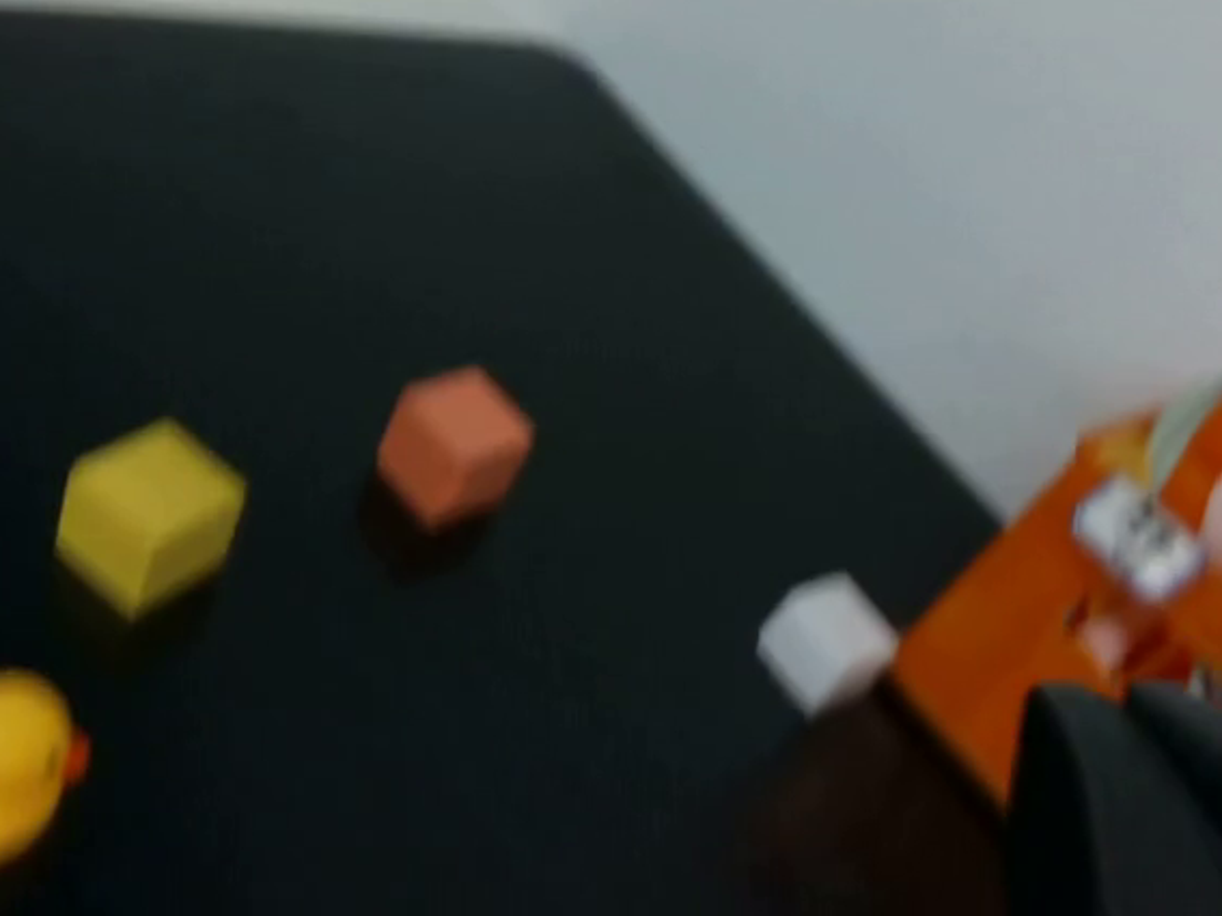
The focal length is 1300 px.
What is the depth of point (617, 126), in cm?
70.1
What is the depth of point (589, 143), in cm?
67.6
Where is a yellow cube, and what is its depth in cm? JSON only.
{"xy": [154, 505], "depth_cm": 36.9}
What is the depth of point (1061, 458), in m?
0.61
